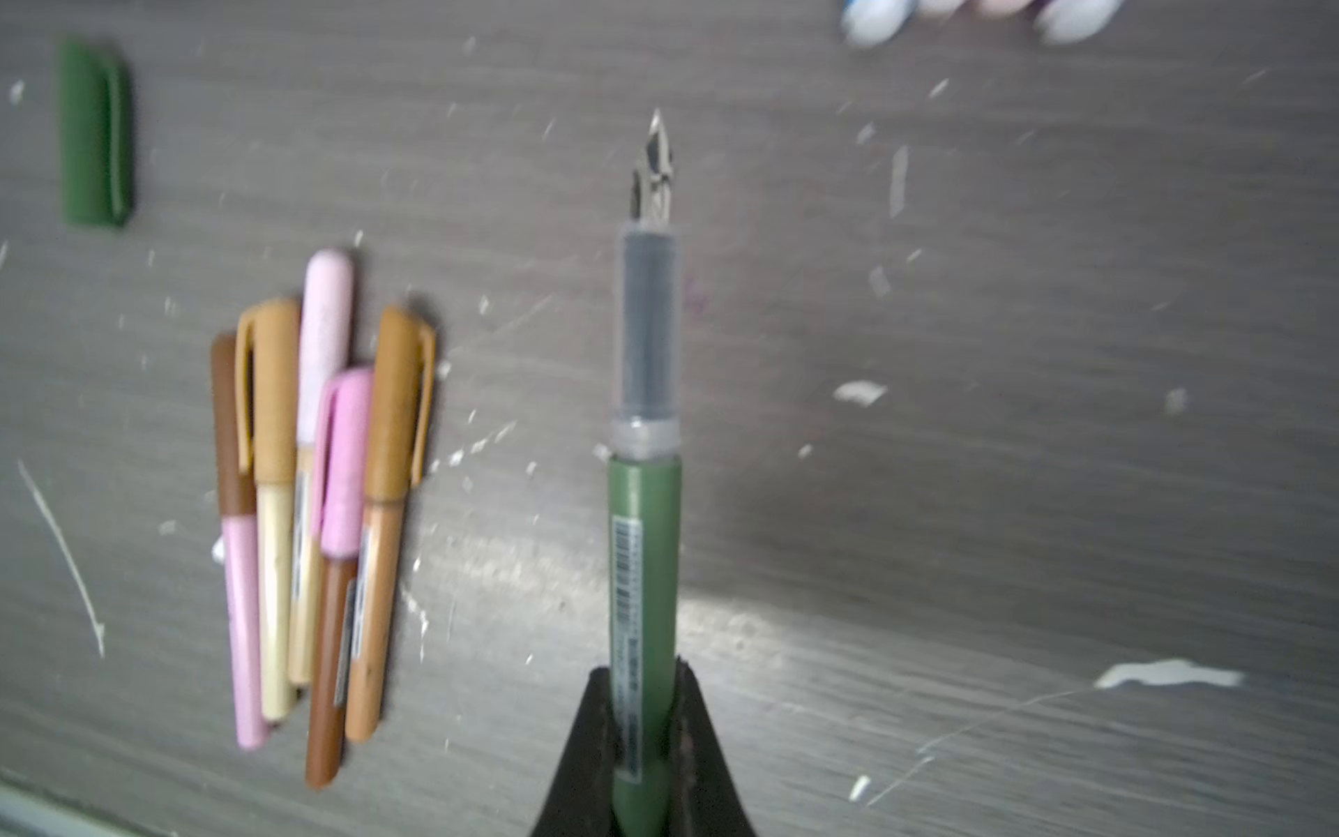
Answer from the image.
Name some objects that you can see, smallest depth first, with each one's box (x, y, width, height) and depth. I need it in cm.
brown capped pen: [345, 306, 91, 436]; 14.8 cm
pink capped pen: [287, 249, 67, 437]; 15.0 cm
pink capped pen: [305, 367, 68, 422]; 15.1 cm
brown capped pen: [235, 299, 64, 423]; 15.4 cm
pink capped pen: [211, 332, 57, 418]; 15.9 cm
green pen cap: [58, 38, 75, 189]; 16.1 cm

